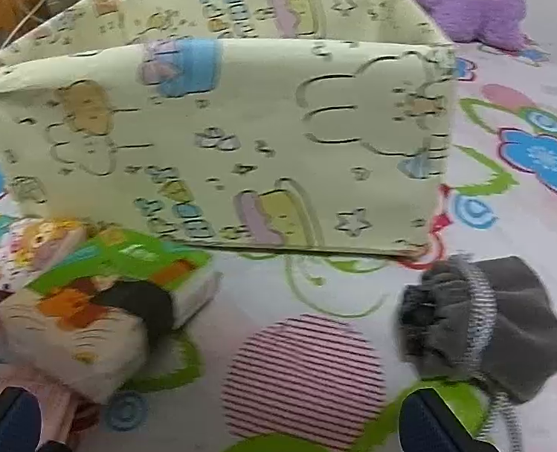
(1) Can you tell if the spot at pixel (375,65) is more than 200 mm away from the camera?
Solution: No
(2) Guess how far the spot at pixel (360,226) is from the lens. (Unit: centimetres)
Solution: About 18.8 cm
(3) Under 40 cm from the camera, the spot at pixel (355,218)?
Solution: Yes
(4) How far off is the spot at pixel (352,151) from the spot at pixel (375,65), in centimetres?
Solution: About 3.4 cm
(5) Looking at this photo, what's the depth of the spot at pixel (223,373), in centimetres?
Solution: About 16.1 cm
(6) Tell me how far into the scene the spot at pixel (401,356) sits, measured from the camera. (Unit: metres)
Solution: About 0.165 m
